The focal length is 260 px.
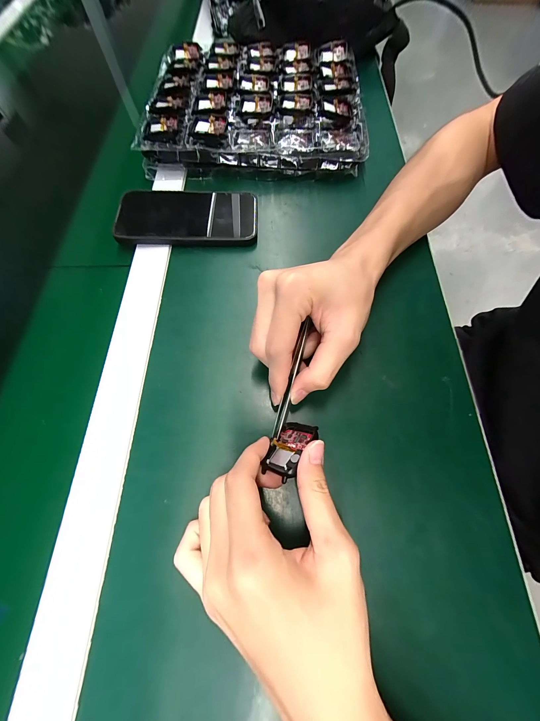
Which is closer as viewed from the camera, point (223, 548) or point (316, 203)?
point (223, 548)

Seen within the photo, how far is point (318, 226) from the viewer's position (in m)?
0.32

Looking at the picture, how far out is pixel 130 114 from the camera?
3.859 feet

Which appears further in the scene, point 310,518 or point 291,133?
point 291,133

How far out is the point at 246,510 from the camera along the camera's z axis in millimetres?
152

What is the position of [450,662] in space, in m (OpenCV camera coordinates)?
(0.118, 0.197, 0.172)

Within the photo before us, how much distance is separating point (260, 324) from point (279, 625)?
0.17 meters

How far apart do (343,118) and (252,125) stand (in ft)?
0.38

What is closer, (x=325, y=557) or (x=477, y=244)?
(x=325, y=557)

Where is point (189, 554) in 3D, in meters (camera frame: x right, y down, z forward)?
(-0.054, 0.131, 0.177)

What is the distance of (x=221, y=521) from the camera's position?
0.16 metres

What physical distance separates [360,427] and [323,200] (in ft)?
0.95

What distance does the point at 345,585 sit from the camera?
0.462ft

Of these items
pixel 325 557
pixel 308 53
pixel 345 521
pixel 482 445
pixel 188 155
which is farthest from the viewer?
pixel 308 53

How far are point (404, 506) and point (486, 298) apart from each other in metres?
1.27

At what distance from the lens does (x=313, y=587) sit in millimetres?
139

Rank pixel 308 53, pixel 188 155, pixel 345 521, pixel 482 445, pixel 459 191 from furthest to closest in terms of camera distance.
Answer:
pixel 308 53
pixel 188 155
pixel 459 191
pixel 482 445
pixel 345 521

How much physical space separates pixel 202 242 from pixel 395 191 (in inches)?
8.24

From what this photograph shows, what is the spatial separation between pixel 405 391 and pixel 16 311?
1.75m

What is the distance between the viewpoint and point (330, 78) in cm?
36.0

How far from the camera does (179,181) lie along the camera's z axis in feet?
1.16

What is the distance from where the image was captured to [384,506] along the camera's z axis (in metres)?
0.20

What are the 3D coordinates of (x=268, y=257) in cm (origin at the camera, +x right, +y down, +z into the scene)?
(-0.2, -11.7, 29.8)
